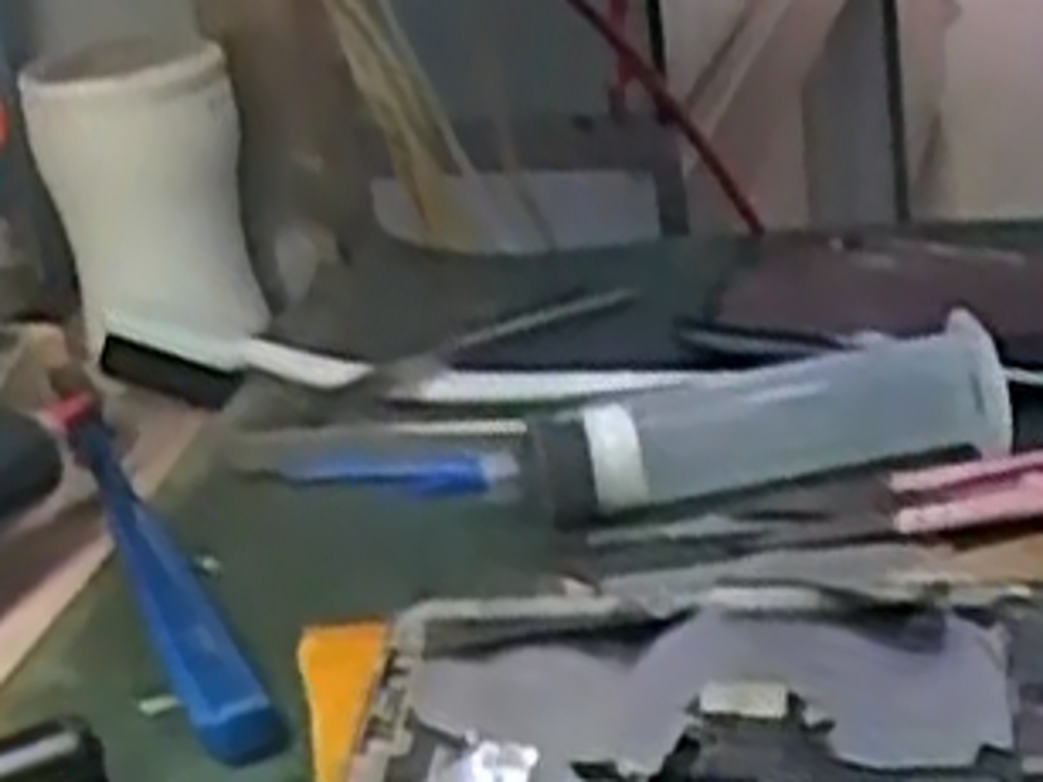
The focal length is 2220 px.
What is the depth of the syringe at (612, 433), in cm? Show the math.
Edge pixels: (292, 479), (1001, 364)
Physical size across the view ≈ 16.1 cm
Size in pixels = √((1001 - 292)² + (479 - 364)²) = 718 px
Distance from the camera = focal length × physical size / size in pixels = 2220 × 16.1 / 718 = 49.8 cm
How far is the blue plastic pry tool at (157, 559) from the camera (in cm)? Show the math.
Edge pixels: (55, 374), (262, 759)
Physical size across the view ≈ 9.5 cm
Size in pixels = √((262 - 55)² + (759 - 374)²) = 437 px
Distance from the camera = focal length × physical size / size in pixels = 2220 × 9.5 / 437 = 48.3 cm
